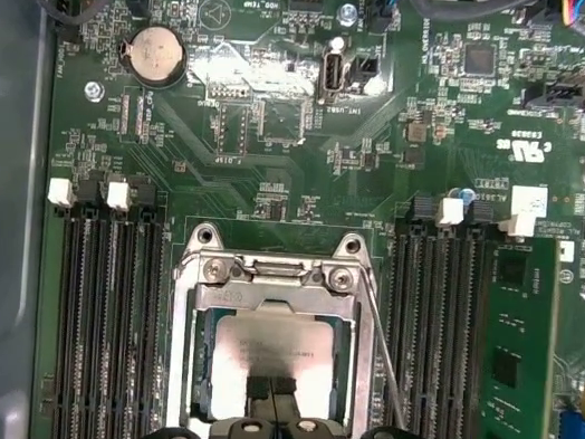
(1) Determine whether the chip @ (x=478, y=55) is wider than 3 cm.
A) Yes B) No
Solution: B)
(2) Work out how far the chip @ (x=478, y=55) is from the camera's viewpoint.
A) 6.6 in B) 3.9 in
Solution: A)
